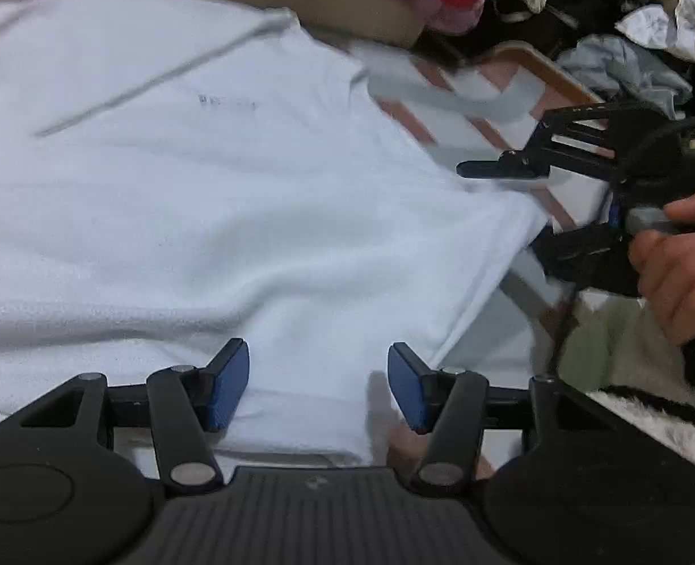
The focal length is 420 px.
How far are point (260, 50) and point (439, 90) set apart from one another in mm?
305

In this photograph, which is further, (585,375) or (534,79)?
(534,79)

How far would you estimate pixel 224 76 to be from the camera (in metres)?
0.301

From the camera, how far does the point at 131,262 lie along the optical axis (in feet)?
0.549

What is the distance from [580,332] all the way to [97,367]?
13.47 inches

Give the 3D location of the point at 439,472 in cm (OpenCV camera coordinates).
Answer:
(1.6, 3.2, 6.6)

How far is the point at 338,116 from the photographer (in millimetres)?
343

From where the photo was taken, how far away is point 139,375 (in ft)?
0.448

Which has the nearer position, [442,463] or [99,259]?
[442,463]

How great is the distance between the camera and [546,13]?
0.534m

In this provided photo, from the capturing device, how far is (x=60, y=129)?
18.8 cm

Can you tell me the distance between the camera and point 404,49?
0.623 metres

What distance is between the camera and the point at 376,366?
187mm

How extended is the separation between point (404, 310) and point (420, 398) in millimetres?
104

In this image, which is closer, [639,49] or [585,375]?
[585,375]

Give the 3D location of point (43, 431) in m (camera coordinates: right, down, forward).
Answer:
(-0.058, 0.030, 0.063)

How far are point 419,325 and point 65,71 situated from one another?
0.898ft

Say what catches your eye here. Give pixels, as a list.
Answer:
- white shirt [173, 197]
